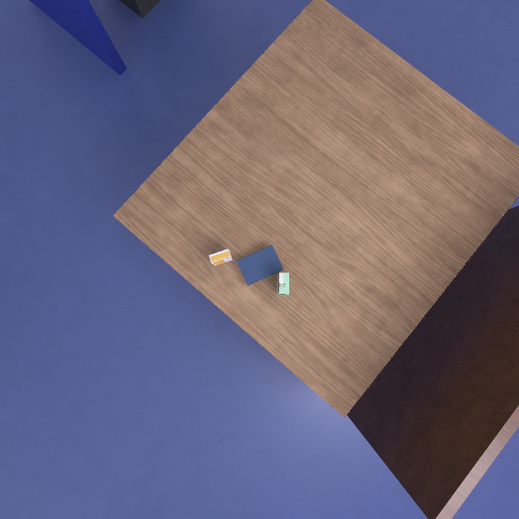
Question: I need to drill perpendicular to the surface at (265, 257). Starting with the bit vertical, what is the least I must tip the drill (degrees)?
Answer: 0 deg.

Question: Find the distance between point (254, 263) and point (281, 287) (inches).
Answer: 4.3 inches.

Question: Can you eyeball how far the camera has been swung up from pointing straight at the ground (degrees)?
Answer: 7 deg.

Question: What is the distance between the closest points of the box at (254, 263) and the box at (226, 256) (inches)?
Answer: 0.5 inches.

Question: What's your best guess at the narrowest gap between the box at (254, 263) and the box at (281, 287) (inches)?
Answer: 0.3 inches.

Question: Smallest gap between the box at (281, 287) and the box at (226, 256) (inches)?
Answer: 4.9 inches.

